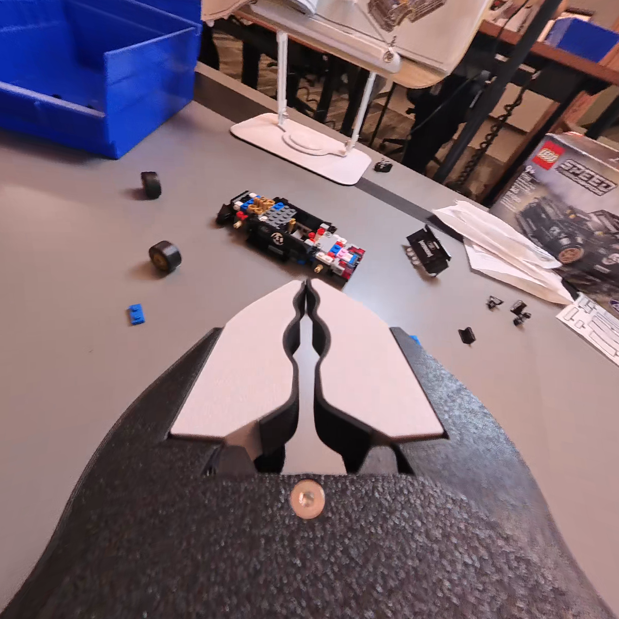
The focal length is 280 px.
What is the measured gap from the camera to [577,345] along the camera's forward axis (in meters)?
0.336

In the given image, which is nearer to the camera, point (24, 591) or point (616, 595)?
point (24, 591)

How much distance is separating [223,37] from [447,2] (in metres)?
4.959

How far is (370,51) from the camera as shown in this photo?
32.9 cm

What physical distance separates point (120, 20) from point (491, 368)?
0.701 meters

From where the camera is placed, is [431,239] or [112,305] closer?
[112,305]

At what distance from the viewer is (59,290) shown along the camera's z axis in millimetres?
206

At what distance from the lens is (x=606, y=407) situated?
28.3 centimetres

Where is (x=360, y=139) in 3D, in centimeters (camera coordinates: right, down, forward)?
(50.2, -168.4, 273.4)

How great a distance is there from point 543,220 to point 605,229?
0.073 metres

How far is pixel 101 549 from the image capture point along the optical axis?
0.045m

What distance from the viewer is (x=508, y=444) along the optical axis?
2.49 inches

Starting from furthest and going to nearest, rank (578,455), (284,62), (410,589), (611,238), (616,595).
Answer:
(284,62), (611,238), (578,455), (616,595), (410,589)

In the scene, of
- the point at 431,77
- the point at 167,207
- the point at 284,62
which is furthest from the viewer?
the point at 284,62

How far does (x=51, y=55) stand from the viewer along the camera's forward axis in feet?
1.337

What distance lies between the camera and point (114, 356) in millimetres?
188

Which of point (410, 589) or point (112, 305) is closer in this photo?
point (410, 589)

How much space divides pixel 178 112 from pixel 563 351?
62.9 centimetres

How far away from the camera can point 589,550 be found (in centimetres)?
19.3

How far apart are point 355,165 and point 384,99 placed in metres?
4.535

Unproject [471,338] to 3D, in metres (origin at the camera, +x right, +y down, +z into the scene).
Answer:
(0.160, 0.027, 0.284)

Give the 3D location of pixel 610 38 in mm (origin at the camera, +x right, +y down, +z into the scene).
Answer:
(1217, -1100, 1117)

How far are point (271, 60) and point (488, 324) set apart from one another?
4354mm
